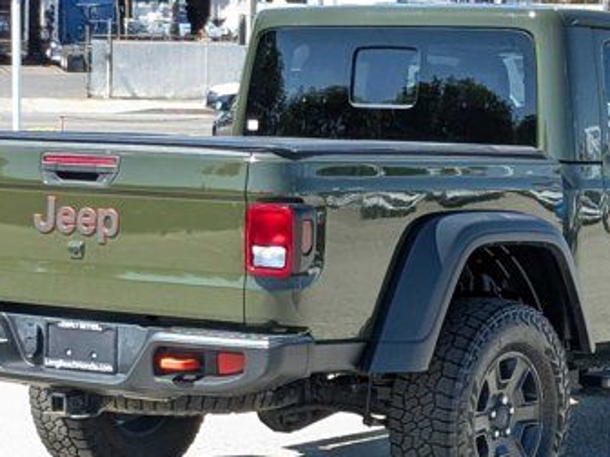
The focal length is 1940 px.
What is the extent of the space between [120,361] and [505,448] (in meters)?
1.55

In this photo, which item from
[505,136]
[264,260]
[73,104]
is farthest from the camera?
[73,104]

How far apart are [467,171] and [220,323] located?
1.15 metres

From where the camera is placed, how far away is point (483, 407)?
23.5 ft

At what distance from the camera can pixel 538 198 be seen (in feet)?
24.2

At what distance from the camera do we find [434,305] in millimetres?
6714

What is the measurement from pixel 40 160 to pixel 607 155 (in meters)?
2.35

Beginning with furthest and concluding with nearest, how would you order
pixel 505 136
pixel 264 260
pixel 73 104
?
pixel 73 104, pixel 505 136, pixel 264 260

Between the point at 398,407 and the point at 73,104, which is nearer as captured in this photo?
the point at 398,407

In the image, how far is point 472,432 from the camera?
22.8 feet

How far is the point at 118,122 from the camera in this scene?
4373cm

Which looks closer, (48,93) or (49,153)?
(49,153)

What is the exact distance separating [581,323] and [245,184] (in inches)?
74.5

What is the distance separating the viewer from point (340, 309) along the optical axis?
6541 millimetres

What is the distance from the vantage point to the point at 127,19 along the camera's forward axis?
2594 inches

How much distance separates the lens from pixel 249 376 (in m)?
6.32

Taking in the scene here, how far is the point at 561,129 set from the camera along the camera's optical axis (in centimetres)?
763

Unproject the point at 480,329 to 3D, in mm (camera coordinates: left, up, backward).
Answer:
(-631, -364, -6985)

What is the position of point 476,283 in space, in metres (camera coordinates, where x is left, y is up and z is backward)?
(-0.67, -0.22, -7.57)

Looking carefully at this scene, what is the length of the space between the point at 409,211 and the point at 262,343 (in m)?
0.81

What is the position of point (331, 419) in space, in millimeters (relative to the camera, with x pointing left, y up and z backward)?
(-131, -952, -9658)

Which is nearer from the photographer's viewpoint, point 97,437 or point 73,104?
point 97,437

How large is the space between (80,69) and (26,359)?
58883 millimetres
